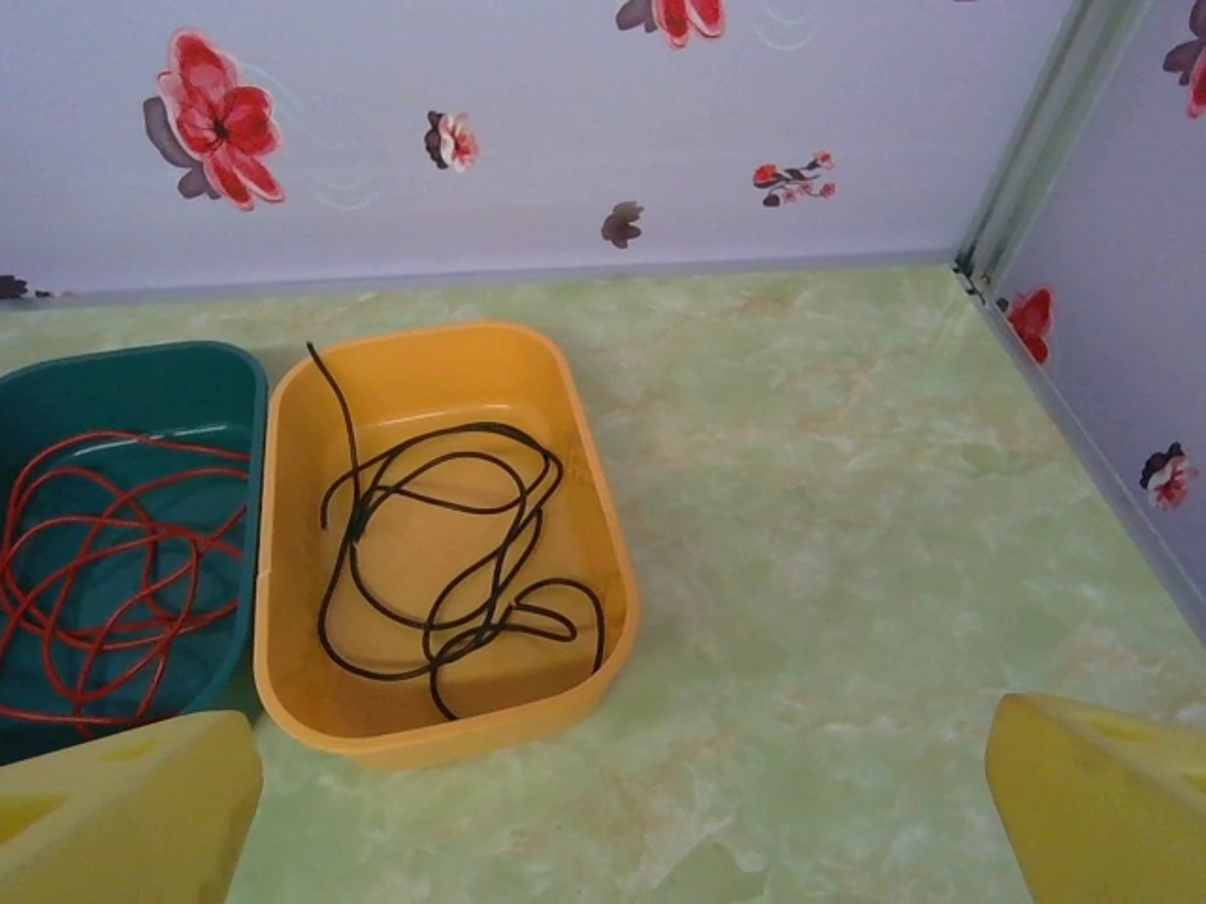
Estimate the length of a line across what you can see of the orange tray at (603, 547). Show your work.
Real span ≈ 16.3 cm
Edges: (260, 573), (615, 514)
Apparent span = √((615 − 260)² + (573 − 514)²) = 360 px
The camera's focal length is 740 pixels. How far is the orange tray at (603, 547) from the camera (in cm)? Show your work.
Distance from the camera = focal length × real span ÷ apparent span = 740 × 16.3 ÷ 360 = 33.5 cm
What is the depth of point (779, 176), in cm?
57.3
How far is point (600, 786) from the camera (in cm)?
33.4
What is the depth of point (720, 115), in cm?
53.2
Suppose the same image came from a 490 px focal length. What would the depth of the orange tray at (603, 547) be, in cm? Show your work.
Distance from the camera = focal length × real span ÷ apparent span = 490 × 16.3 ÷ 360 = 22.2 cm
